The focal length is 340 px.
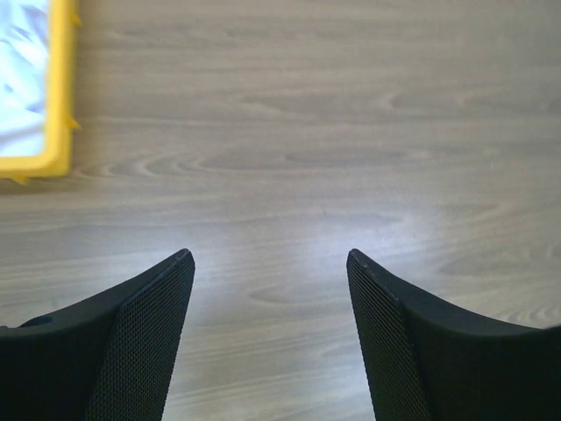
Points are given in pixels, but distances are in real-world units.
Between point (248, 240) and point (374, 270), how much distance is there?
256 millimetres

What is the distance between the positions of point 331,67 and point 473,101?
199mm

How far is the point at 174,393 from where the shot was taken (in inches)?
12.53

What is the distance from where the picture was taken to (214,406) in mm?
321

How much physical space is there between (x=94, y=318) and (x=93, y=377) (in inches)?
0.48

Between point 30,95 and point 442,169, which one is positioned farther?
point 442,169

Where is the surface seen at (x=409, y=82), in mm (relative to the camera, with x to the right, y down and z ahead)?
(166, -173, 445)

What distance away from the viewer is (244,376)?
0.331 metres

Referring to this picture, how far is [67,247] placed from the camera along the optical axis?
0.331 meters

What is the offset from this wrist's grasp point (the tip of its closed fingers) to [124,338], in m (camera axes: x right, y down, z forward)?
(-0.034, 0.013, -0.062)

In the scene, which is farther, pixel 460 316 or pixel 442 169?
pixel 442 169

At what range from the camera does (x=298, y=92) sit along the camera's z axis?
16.27 inches

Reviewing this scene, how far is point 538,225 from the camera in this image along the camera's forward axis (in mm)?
427

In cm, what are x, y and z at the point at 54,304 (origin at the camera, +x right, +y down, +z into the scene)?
(-21.4, 8.4, 31.8)

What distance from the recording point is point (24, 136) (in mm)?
332

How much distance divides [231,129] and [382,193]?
0.619 feet

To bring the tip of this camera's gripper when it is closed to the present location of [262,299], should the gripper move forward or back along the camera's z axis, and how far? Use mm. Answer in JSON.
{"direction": "forward", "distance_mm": 202}

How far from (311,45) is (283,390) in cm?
40.1

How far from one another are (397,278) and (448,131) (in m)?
0.394

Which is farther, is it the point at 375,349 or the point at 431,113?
the point at 431,113

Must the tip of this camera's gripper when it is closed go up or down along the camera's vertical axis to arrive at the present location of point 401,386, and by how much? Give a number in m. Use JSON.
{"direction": "down", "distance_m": 0.023}

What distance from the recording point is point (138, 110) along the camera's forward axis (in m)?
0.375

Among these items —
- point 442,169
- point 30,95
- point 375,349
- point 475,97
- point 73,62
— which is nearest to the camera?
point 375,349

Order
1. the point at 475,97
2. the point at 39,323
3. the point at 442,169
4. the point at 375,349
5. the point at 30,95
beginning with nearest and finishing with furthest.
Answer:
the point at 39,323 → the point at 375,349 → the point at 30,95 → the point at 442,169 → the point at 475,97

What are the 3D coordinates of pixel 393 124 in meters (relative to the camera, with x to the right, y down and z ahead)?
(0.137, -0.111, 0.425)

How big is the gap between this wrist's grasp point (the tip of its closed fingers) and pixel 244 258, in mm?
213

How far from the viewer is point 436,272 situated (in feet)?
1.279
